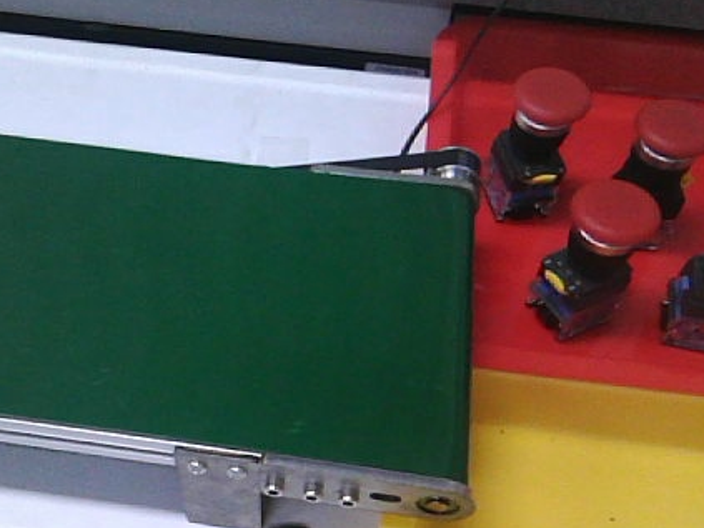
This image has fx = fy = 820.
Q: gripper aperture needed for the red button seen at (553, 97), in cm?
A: 3.5 centimeters
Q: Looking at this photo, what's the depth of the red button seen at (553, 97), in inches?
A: 16.0 inches
